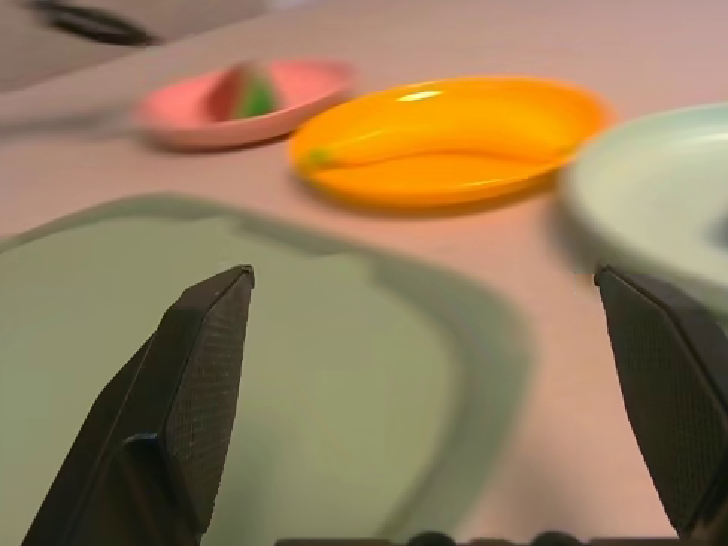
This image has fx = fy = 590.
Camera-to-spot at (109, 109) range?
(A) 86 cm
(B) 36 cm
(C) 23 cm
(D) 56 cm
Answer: D
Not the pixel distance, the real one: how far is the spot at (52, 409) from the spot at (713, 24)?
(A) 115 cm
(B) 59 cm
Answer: B
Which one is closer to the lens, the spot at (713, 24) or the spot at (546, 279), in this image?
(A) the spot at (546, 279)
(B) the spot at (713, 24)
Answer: A
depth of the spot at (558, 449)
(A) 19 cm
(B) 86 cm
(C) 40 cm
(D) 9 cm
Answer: A
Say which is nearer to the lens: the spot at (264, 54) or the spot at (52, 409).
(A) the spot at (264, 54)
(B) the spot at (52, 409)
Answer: B
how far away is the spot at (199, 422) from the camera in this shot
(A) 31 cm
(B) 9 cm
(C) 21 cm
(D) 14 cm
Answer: B
